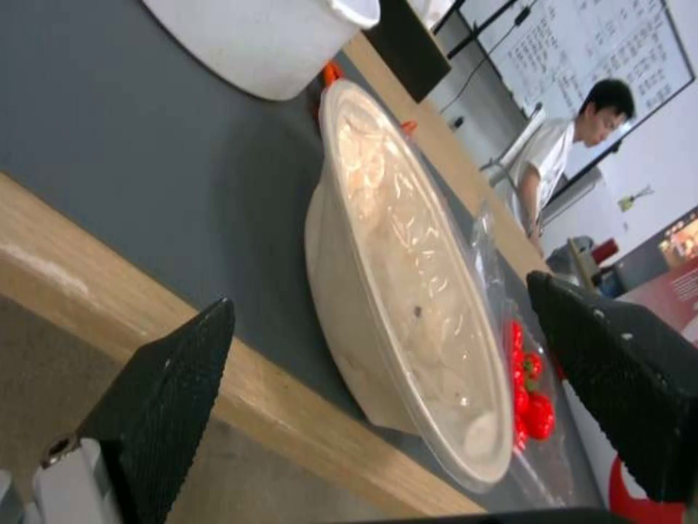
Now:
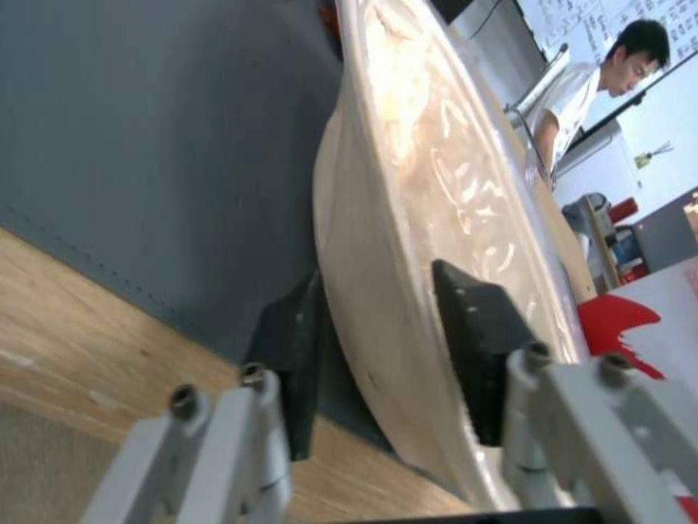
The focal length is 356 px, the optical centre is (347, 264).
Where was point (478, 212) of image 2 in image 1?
[424, 251]
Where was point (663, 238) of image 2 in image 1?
[643, 275]
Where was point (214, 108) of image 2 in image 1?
[237, 185]
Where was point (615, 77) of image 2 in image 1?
[588, 130]
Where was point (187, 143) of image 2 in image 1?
[221, 209]
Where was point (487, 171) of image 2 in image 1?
[429, 221]
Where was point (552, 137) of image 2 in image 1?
[535, 187]
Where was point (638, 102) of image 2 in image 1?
[616, 150]
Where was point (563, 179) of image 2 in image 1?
[551, 225]
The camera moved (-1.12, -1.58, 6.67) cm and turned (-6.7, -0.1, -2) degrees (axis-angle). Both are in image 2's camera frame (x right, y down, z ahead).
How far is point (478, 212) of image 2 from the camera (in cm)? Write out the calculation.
In image 1: (424, 251)
Lens distortion: small, but non-square pixels can throw off triangulation
Estimated depth ≈ 17.6 cm
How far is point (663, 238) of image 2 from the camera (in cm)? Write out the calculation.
In image 1: (643, 275)
Lens distortion: small
Corrected for the turn = (643, 275) rotated by (6.7, 0.1, 2) degrees = (645, 244)
Parallax in x = 645 − 663 = -18 px
Pixels from centre = 645 − 347 = 298 px
Depth = (focal length × move right − pixels from centre × move ahead) ÷ parallax = (356 × (-1.12) − 298 × 6.67) ÷ (-18) = (-398.72 − 1987.66) ÷ (-18) = -2386.38 ÷ (-18) = 132.6 cm
